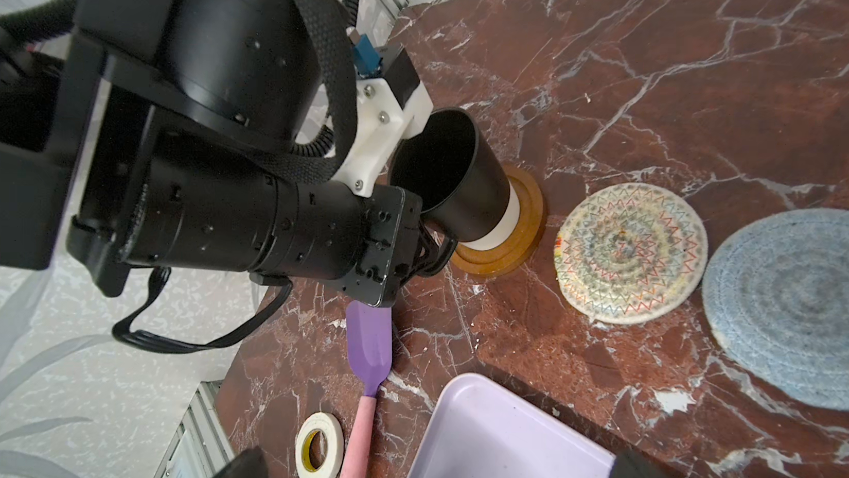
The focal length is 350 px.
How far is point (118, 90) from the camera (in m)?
0.117
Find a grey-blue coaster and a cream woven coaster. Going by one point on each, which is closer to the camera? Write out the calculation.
Grey-blue coaster: at (823, 308), depth ≈ 19.9 cm
Cream woven coaster: at (631, 252), depth ≈ 26.6 cm
Compare the depths: 19.9 < 26.6
Closer to the camera: grey-blue coaster
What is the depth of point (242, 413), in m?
0.519
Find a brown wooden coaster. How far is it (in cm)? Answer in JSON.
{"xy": [518, 234], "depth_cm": 31.8}
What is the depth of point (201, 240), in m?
0.140
